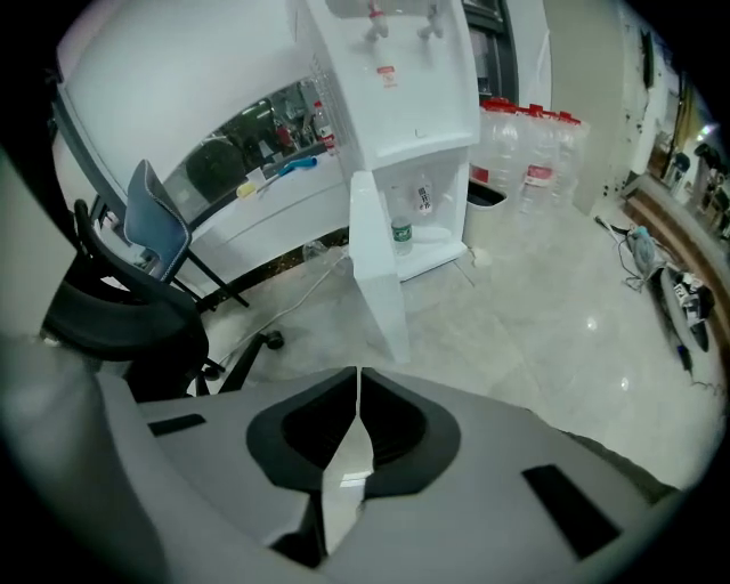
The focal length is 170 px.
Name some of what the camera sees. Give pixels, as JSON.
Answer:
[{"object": "white water dispenser", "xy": [398, 103]}]

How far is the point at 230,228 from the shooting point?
618 mm

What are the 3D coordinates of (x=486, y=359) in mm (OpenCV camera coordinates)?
(335, 203, 389)

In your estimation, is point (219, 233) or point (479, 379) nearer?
point (479, 379)

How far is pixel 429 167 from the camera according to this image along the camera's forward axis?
0.456 meters

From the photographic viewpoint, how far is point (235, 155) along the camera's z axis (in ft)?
2.704

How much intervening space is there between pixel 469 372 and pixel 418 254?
15.77 inches

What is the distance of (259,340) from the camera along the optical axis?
523 millimetres

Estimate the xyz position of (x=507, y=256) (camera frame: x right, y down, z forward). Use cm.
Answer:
(55.8, -11.4, 55.1)

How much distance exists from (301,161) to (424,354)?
794 millimetres

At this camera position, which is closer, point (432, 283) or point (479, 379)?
point (479, 379)

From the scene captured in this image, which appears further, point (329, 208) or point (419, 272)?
point (329, 208)

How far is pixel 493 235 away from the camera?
0.567m

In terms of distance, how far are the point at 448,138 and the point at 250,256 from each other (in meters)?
0.877

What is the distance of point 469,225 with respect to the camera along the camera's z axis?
0.542 metres

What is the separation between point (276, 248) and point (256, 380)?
1.875 feet

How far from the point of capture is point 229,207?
2.155 ft

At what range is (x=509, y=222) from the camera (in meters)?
0.640
